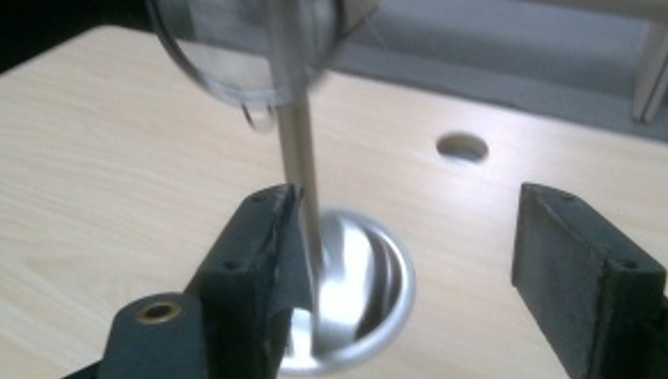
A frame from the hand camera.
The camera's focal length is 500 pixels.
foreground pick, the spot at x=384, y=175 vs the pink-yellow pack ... not in this picture
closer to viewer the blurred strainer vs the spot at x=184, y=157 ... the blurred strainer
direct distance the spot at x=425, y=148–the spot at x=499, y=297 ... 17.2 centimeters
